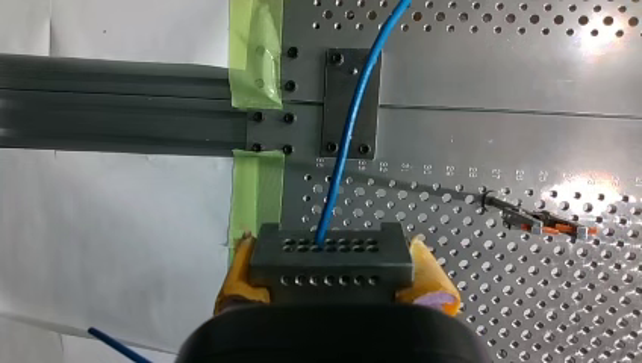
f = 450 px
the dark plate located at (338, 83) camera depth (millimetres): 419
the worktop located at (491, 144) depth (millimetres): 409
estimated 3D distance, the point at (223, 93) to the worktop located at (491, 144) (millimetres): 256
